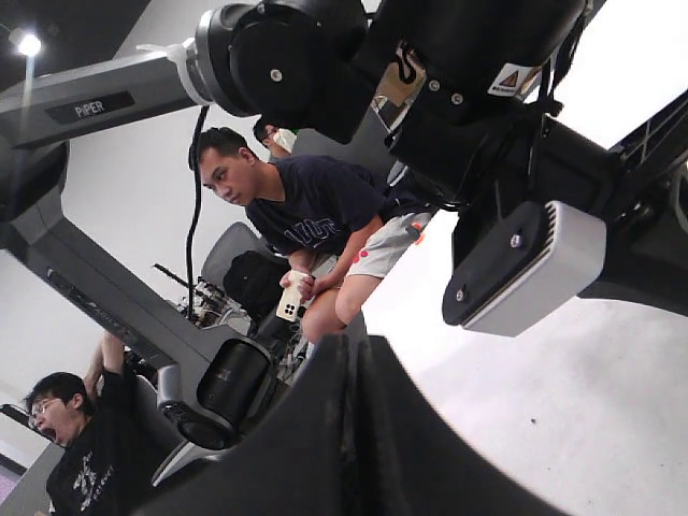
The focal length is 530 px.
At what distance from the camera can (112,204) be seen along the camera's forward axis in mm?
3658

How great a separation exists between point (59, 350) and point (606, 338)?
398.7 centimetres

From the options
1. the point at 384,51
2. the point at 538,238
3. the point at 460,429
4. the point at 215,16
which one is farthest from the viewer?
the point at 460,429

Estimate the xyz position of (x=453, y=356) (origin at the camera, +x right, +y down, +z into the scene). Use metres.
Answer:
(0.093, 0.108, 0.468)

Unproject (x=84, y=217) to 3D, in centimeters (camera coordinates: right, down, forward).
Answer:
(-183.3, -12.3, 366.3)

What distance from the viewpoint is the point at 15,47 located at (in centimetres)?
348.4

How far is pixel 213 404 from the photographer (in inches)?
19.53

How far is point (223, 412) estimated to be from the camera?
0.496 meters

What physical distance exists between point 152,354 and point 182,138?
3342mm

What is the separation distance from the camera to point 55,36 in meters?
3.514

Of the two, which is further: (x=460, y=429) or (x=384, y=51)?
(x=460, y=429)

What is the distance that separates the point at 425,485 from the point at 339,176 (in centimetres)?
175.5

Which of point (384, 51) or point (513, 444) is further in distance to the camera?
point (513, 444)

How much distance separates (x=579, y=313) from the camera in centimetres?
35.6

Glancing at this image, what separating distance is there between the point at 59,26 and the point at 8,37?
0.332 meters

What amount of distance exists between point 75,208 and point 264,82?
3.857 meters

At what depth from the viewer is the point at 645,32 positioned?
0.530 m

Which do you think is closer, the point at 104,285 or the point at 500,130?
the point at 500,130

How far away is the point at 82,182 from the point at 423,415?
4.018 metres

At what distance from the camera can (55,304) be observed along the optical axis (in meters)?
3.574

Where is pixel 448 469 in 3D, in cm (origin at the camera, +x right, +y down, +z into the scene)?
(1.3, 3.1, 6.9)

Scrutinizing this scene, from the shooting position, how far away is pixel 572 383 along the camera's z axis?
1.058 ft

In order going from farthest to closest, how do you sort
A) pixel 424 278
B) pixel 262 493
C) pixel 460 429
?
pixel 424 278, pixel 460 429, pixel 262 493
